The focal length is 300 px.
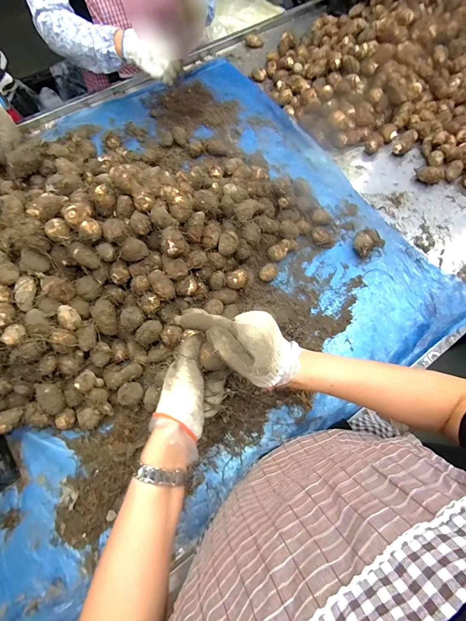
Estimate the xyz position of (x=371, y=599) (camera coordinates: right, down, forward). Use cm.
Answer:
(8.0, 16.7, 17.3)

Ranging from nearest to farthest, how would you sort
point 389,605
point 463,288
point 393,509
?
point 389,605
point 393,509
point 463,288

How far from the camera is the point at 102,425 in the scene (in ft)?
1.749

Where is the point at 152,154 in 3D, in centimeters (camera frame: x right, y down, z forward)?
(-20.2, -38.9, 74.5)

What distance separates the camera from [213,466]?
1.689 feet

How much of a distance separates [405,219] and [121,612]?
829 millimetres

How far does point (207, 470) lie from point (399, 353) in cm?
41.5

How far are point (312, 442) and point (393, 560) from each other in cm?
19.4

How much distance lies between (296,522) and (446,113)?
1012mm

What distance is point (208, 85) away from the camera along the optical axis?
87.8cm

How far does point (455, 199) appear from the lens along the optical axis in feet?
2.381

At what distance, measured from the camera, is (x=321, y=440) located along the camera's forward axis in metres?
0.380

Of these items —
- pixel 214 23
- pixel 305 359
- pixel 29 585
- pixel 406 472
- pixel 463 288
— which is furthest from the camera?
pixel 214 23

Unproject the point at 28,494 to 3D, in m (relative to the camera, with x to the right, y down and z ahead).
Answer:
(-0.340, 0.306, 0.498)

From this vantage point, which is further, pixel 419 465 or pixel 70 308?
pixel 70 308

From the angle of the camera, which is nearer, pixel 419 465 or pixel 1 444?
pixel 419 465

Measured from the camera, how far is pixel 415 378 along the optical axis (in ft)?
1.185

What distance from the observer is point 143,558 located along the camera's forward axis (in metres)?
0.285

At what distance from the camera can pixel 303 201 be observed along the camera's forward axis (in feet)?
2.270

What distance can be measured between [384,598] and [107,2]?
110.8 centimetres

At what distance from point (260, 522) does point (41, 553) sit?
43.1 centimetres

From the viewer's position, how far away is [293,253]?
67.8 cm

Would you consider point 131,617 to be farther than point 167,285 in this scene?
No
